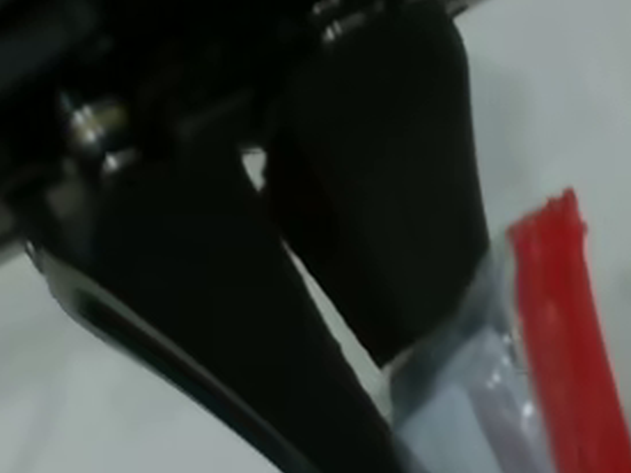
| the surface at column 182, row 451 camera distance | 33.7 cm. |
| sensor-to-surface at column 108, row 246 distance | 15.8 cm. |
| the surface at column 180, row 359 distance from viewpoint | 15.8 cm. |
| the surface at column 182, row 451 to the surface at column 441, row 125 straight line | 18.3 cm. |
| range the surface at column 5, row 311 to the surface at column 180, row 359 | 25.1 cm. |
